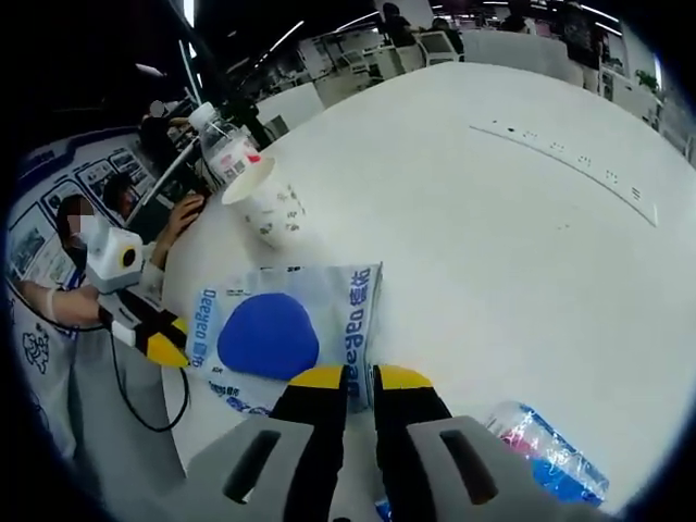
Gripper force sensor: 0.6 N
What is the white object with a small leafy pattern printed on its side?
A paper cup
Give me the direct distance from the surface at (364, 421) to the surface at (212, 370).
Straight line: 0.152 meters.
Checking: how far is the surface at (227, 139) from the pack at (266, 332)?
Just about 0.204 meters.
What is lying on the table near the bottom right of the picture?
It is a shiny packet of clear and blue plastic.
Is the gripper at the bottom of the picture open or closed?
It is nearly closed, with only a narrow gap between its fingertips.
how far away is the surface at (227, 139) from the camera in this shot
About 0.193 meters.
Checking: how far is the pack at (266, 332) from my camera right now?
The depth is 0.168 meters.
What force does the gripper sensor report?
0.6 N
